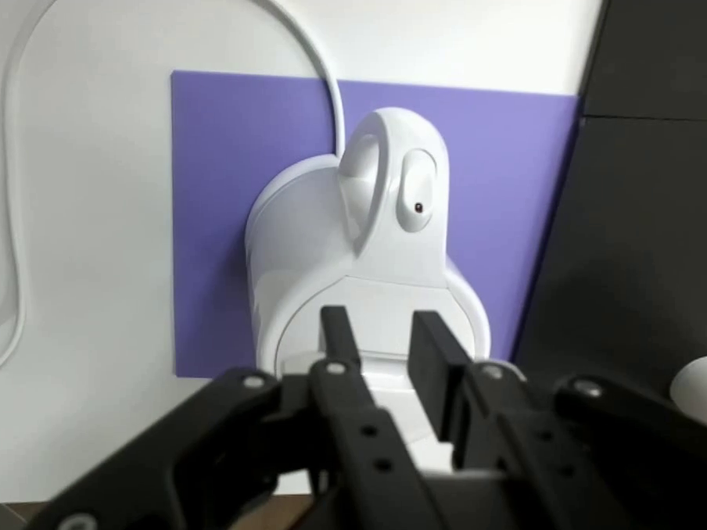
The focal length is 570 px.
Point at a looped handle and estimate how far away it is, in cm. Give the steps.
Pixel: (401, 128)
Edge pixels: (393, 108), (393, 282)
Span in pixels = 282 - 108 = 174 px
Actual span ≈ 9.1 cm
Depth = focal length * actual span / span in pixels = 570 * 9.1 / 174 = 29.8 cm
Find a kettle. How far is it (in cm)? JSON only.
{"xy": [393, 266], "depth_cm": 27.2}
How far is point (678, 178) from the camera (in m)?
0.443
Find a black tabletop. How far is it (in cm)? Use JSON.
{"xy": [659, 250], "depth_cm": 47.1}
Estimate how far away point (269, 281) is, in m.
0.314
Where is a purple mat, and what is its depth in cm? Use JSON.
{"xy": [217, 156], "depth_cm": 42.5}
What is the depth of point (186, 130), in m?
0.416
